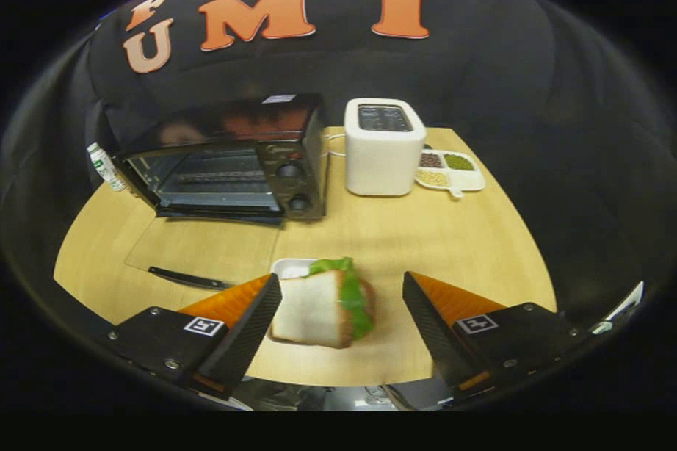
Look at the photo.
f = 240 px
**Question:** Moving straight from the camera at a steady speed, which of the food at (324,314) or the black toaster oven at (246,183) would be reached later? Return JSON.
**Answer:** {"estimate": "the black toaster oven"}

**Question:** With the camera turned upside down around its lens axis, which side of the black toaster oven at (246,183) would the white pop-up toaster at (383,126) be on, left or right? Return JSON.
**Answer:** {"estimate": "left"}

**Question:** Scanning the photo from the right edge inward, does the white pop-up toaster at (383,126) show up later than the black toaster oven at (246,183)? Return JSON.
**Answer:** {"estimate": "no"}

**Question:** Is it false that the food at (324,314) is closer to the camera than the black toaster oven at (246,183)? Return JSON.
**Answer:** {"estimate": "no"}

